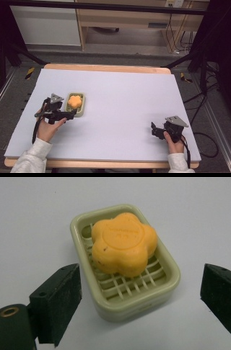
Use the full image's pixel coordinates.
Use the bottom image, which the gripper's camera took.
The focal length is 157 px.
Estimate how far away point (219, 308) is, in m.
0.08
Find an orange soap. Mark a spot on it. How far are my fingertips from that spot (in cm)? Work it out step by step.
Where the fingertips would meet: pixel (137, 273), depth ≈ 11.4 cm
Orange soap: pixel (124, 243), depth ≈ 13.7 cm
Ahead = object depth − fingertip depth = 13.7 − 11.4 = 2.3 cm
Right of the fingertips ≈ -0.9 cm
Down from the fingertips ≈ -2.5 cm
Distance = √(ahead² + right² + down²) = √(2.3² + (-0.9)² + (-2.5)²) = 3.5 cm
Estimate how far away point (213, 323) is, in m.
0.16
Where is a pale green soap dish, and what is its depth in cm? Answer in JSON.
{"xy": [167, 283], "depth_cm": 14.2}
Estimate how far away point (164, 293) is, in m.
0.14
